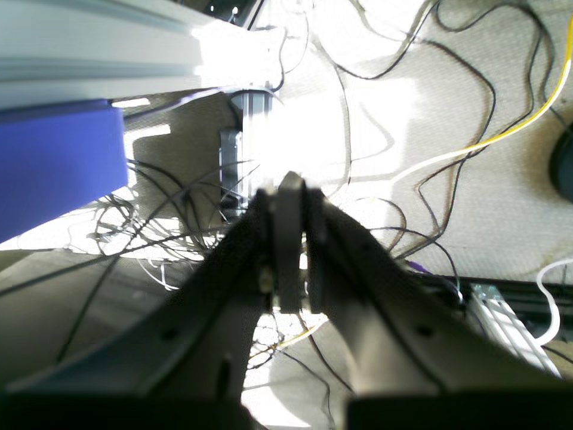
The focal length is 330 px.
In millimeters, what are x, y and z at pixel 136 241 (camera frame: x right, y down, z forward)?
(-373, 67, 829)

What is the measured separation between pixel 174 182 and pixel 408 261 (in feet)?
1.844

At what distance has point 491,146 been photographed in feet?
2.037

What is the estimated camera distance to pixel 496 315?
65.7 cm

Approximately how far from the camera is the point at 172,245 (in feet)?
2.670

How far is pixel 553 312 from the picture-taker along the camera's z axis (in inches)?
26.02

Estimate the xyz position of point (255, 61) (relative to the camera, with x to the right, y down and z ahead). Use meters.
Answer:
(-0.043, -0.217, 0.466)

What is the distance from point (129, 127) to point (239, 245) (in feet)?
2.411

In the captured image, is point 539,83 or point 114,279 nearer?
point 539,83

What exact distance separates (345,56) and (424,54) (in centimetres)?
14.1

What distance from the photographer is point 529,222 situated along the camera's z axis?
0.667m

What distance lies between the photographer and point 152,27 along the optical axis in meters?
0.212

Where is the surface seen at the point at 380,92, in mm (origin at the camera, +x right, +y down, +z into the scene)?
(179, -232, 614)

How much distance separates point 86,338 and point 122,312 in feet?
0.251

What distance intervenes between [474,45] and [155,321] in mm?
690

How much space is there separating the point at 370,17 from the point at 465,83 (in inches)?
8.31

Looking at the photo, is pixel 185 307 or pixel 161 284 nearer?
pixel 185 307

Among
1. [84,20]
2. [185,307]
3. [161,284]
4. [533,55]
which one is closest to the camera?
[185,307]

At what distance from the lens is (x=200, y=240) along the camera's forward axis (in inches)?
31.16

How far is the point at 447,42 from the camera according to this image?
565 millimetres

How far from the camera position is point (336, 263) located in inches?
3.21

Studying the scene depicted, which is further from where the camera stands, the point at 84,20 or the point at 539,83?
the point at 539,83

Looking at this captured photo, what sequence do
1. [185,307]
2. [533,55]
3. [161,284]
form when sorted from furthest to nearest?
[161,284], [533,55], [185,307]
